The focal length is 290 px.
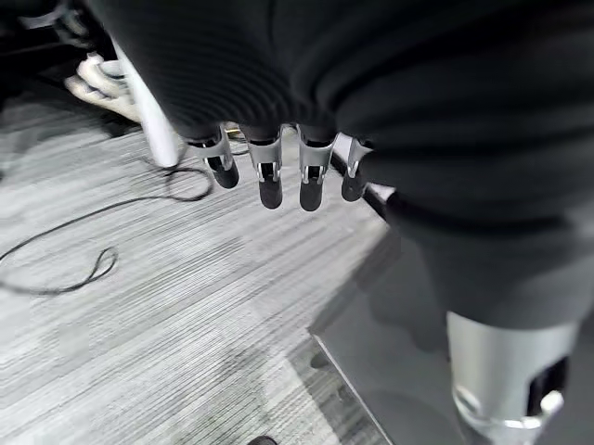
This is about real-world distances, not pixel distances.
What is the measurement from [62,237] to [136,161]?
0.260 meters

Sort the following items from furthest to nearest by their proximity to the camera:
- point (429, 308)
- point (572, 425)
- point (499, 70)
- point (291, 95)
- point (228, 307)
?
1. point (228, 307)
2. point (429, 308)
3. point (572, 425)
4. point (291, 95)
5. point (499, 70)

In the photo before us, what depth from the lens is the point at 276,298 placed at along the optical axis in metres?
0.676

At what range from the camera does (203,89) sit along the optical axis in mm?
71

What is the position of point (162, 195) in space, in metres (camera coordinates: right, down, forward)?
(-0.360, -0.118, 0.743)

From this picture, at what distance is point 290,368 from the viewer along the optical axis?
0.611 m

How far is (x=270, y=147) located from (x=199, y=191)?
2.265 ft

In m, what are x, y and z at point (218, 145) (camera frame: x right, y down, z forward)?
(-0.038, -0.043, 0.130)

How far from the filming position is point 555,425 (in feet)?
0.536

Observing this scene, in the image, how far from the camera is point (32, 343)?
1.735 ft

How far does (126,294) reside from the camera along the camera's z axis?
24.01 inches

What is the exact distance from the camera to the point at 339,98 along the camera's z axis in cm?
6.0

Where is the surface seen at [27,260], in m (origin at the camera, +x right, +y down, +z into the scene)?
(-0.568, 0.038, 0.595)

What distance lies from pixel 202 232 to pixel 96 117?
1.544 ft

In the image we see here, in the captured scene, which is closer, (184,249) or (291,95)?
(291,95)

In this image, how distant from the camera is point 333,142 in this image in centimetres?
13.2

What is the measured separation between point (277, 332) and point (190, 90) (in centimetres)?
61.8

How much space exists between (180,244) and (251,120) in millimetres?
671

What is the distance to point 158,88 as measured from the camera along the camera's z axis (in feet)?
0.242

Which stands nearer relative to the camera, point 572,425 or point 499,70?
point 499,70

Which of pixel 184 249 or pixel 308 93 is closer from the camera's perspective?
pixel 308 93

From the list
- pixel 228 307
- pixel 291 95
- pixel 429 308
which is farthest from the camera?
pixel 228 307

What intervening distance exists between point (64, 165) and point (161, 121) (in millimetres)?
286
